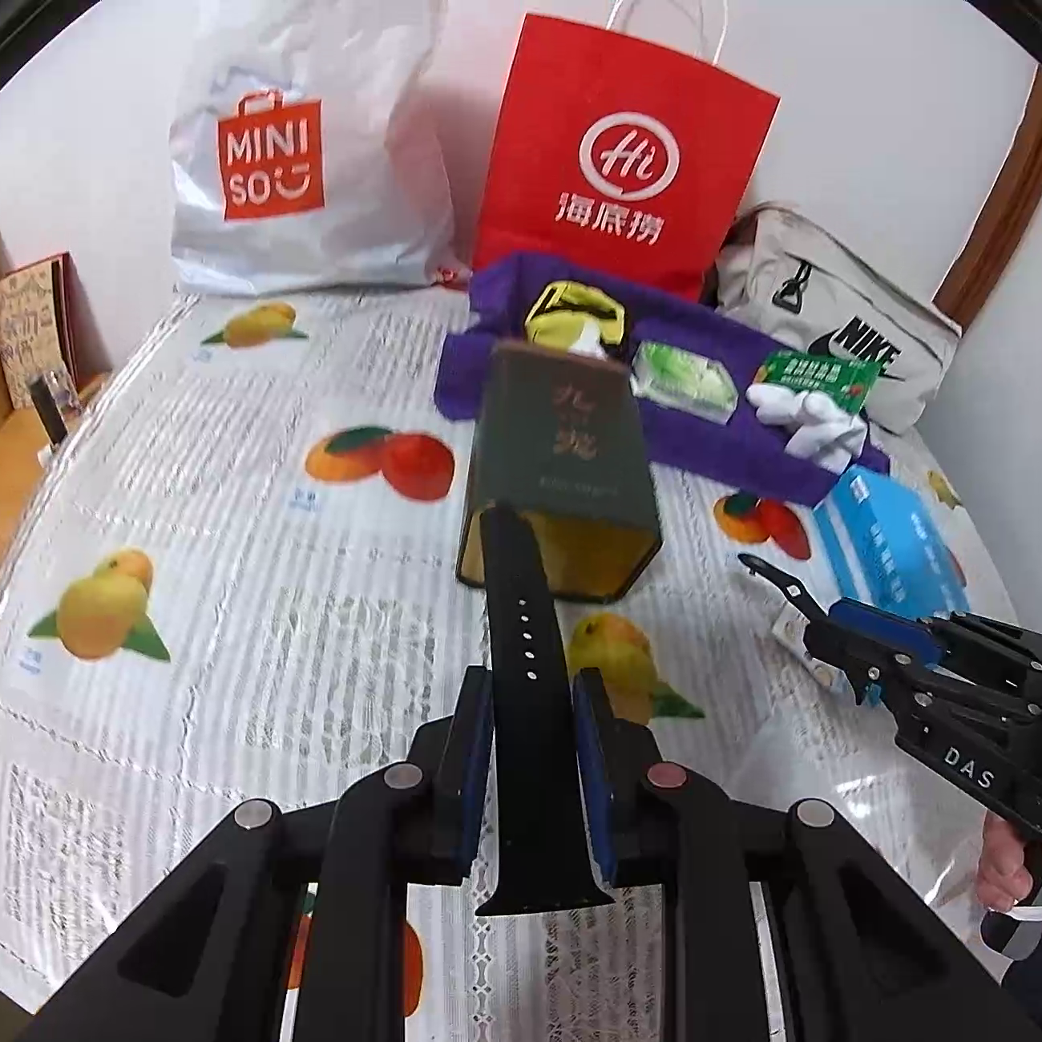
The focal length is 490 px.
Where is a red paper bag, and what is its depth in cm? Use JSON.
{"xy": [619, 161], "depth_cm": 31.2}
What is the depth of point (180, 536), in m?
0.20
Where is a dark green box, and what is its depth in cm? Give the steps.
Location: (558, 474)
Opposite edges: (471, 460), (655, 489)
Size in the image = sqrt((655 - 471)^2 + (489 - 460)^2) = 186 px
True size ≈ 7.8 cm
Depth = focal length * true size / size in the image = 490 * 7.8 / 186 = 20.5 cm
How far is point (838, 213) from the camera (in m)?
0.43
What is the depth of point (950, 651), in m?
0.16
